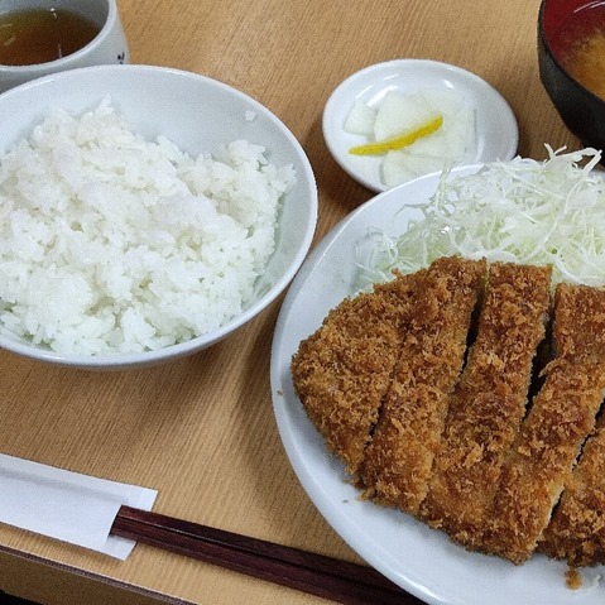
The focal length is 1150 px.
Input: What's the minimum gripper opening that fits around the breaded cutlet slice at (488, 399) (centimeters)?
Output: 2.7 cm
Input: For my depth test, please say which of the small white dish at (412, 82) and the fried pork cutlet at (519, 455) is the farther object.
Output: the small white dish
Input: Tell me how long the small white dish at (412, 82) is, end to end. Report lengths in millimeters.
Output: 94 mm
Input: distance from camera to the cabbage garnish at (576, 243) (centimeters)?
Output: 50.1 cm
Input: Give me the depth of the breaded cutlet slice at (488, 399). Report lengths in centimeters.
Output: 43.9 cm
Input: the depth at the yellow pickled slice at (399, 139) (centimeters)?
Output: 55.7 cm
